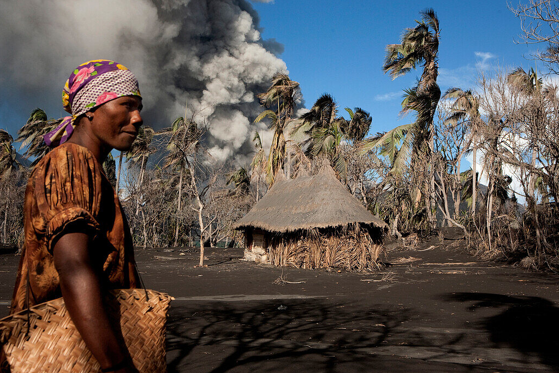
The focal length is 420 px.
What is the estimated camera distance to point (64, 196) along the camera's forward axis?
1111 mm

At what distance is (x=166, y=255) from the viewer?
2453cm

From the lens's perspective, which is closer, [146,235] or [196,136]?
[196,136]

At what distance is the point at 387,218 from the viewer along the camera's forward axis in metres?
32.5

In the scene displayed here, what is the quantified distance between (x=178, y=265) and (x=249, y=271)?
3868mm

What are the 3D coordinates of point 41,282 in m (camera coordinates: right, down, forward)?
(-0.65, 0.26, 1.15)

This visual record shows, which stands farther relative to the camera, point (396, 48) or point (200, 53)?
point (200, 53)

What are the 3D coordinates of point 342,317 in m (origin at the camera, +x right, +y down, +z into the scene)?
(1.14, 2.38, 7.75)

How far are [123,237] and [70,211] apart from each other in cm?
25

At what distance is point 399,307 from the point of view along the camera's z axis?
28.9 ft

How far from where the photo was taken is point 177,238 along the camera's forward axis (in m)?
33.9

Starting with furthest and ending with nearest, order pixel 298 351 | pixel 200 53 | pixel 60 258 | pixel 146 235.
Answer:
pixel 200 53
pixel 146 235
pixel 298 351
pixel 60 258

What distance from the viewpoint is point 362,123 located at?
30.7m

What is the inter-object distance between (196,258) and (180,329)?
17.7m

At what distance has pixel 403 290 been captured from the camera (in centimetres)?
1173

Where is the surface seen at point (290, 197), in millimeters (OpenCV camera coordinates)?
(546, 558, 20693)

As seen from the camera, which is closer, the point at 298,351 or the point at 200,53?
the point at 298,351

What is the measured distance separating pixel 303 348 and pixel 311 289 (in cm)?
722

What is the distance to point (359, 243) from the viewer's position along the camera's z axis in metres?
17.8

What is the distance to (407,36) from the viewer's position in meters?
26.3

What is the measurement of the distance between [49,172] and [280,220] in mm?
17832

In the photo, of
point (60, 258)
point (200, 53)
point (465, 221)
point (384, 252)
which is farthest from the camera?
point (200, 53)

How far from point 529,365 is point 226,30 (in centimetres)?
5360
